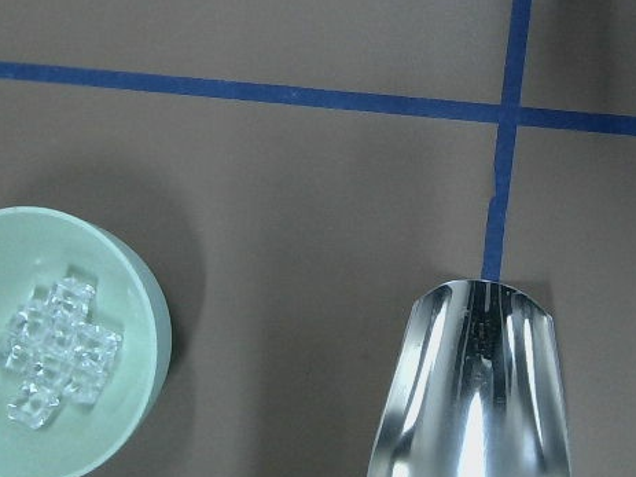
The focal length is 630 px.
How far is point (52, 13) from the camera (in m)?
0.368
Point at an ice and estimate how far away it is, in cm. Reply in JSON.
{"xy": [57, 353], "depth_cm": 36.0}
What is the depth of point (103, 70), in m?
0.365
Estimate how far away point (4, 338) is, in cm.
36.1
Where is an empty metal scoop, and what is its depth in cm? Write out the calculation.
Pixel: (473, 450)
Endpoints: (381, 419), (566, 419)
Span in the image = 566 - 381 = 185 px
Actual span ~ 9.2 cm
Depth = focal length * actual span / span in the image = 630 * 9.2 / 185 = 31.3 cm
